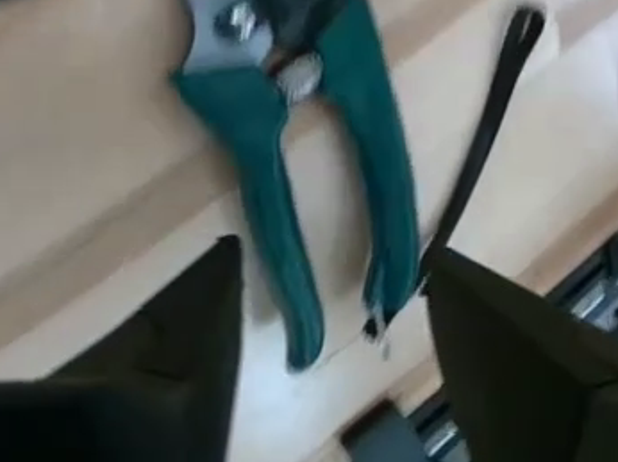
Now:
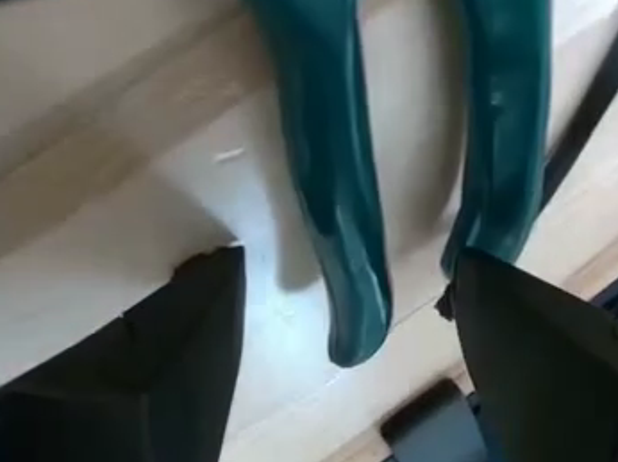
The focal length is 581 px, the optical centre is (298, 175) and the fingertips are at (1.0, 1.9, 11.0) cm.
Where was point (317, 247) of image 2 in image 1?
[271, 286]
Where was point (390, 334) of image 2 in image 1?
[328, 361]
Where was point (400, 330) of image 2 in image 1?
[338, 359]
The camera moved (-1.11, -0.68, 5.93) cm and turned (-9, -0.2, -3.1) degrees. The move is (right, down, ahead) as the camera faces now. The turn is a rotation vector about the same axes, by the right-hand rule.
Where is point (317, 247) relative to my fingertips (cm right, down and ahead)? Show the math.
In image 1: (271, 286)
Lens distortion: small
Without the rotation = (271, 286) rotated by (9, 0.2, 3.1) degrees = (270, 192)
Shift in y = 192 - 247 = -55 px
Pixels from centre = 192 - 175 = 17 px
Depth = (focal length * move down - pixels from centre * move ahead) / shift = (581 * (-0.68) - 17 * 5.93) / (-55) = (-395.08 - 100.81) / (-55) = -495.89 / (-55) = 9.0 cm
Right of the camera = (x - centre x) * depth / focal length = (317 - 298) * 9.0 / 581 = 0.3 cm
Down from the camera = (y - centre y) * depth / focal length = (247 - 175) * 9.0 / 581 = 1.1 cm
From the fingertips = (right, down, depth) - fingertips = (0.3, 1.1, 9.0) - (1.0, 1.9, 11.0) = (-0.7, -0.8, -2.0) cm
Between the fingers? maybe
